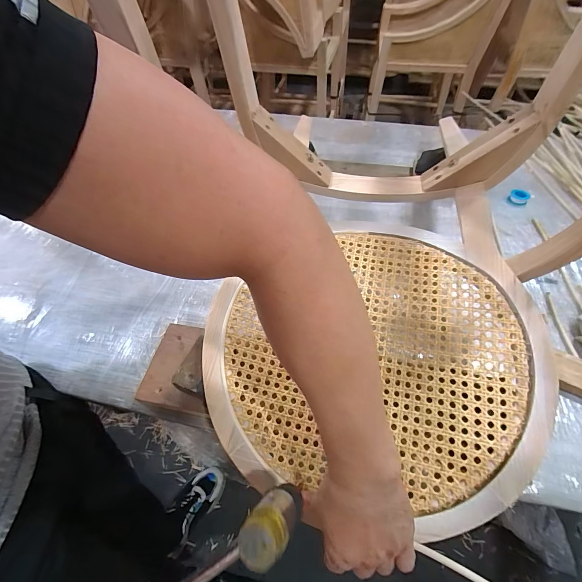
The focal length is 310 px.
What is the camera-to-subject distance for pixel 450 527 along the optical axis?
35.1 centimetres

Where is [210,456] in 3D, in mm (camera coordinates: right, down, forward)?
(-281, 581, 1100)

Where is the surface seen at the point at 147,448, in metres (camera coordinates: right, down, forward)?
(-0.523, 0.575, 1.140)

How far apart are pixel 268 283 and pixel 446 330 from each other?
339 millimetres

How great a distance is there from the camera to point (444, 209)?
0.739m

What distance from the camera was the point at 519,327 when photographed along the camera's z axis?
0.408 meters

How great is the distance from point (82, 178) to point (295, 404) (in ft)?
1.179

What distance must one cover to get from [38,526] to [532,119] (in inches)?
33.86

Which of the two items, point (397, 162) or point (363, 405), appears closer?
point (363, 405)

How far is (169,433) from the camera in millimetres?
1169

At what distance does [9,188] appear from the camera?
5.25 inches

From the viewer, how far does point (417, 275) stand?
19.07 inches

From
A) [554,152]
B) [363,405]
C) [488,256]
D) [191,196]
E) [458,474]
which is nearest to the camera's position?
[191,196]

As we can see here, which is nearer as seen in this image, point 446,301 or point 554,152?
point 446,301

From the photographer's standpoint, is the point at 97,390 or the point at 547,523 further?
the point at 547,523

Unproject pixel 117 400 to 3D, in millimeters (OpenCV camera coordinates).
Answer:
(-273, 172, 494)

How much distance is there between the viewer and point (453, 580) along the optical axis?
0.915m

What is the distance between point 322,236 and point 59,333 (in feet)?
1.895

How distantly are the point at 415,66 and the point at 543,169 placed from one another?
40.90 inches

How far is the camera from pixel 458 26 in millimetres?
1338

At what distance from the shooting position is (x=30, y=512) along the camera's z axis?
1.254 ft

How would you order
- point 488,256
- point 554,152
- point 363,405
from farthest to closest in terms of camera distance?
1. point 554,152
2. point 488,256
3. point 363,405

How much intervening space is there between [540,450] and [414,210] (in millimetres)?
564
